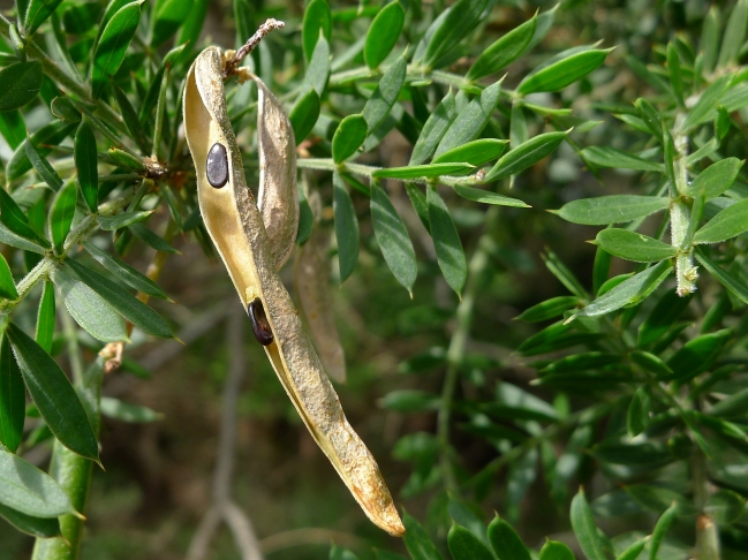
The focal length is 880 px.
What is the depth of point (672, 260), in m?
0.098
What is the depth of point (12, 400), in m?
0.098
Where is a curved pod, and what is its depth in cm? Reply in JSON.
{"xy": [270, 289], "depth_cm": 9.3}
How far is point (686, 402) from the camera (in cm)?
12.9
